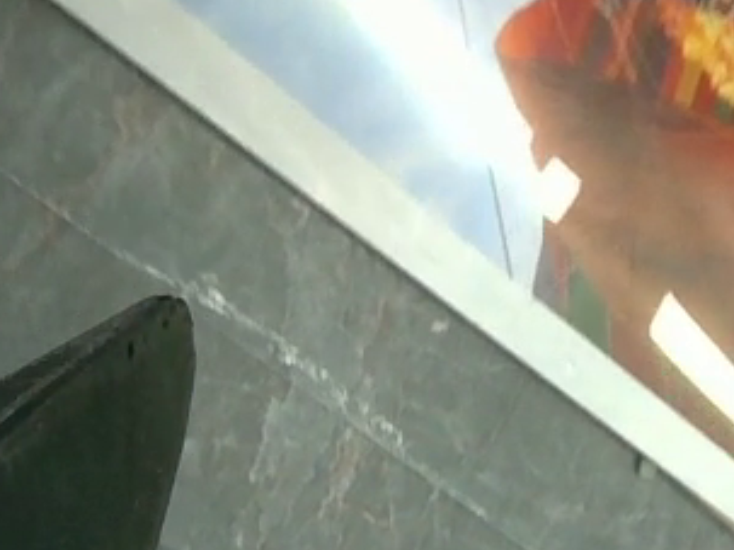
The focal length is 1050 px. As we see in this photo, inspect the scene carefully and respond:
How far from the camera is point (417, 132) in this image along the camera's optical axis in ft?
0.86

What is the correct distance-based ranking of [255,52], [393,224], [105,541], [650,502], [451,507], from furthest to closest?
[650,502] > [451,507] > [393,224] > [255,52] > [105,541]

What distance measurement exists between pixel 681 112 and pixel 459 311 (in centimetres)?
9.3

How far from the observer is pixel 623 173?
293 millimetres

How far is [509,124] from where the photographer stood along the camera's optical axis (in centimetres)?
27.4

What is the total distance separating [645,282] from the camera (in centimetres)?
30.2

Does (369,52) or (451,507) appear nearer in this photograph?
(369,52)

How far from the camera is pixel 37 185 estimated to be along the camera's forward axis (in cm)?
22.9

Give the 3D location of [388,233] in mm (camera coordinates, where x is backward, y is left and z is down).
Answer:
(-262, -6, -11)

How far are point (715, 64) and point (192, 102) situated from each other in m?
0.16

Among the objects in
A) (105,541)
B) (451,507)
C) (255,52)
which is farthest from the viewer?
(451,507)

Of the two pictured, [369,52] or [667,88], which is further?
[667,88]

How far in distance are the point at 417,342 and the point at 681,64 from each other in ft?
0.38

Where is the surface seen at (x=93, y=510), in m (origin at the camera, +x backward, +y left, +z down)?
(-0.119, 0.029, 0.025)

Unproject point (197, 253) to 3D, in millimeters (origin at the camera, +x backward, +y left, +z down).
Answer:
(-246, 37, -5)

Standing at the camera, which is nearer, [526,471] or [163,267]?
[163,267]

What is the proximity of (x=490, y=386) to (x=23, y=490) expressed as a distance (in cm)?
19.6

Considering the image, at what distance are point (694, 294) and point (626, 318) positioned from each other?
27mm

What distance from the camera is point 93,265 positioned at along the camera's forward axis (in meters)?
0.24

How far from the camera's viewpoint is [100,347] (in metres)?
0.12

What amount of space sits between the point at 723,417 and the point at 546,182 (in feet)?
0.34

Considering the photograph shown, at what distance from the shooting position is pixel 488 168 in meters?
0.27

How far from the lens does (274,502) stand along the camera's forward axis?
264mm
